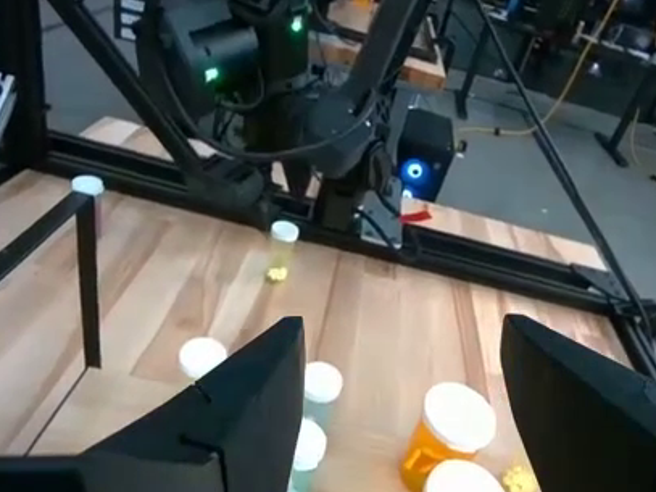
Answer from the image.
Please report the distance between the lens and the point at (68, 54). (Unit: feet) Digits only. 9.8
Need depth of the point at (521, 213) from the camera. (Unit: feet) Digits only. 8.8
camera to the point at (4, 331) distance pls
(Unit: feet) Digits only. 1.4
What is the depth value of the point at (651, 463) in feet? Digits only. 0.2
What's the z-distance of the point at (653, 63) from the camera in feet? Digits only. 11.1
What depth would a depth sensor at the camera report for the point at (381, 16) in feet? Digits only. 1.7
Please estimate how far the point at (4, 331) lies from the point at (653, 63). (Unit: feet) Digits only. 13.3
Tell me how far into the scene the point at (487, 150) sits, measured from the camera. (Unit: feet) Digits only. 11.0
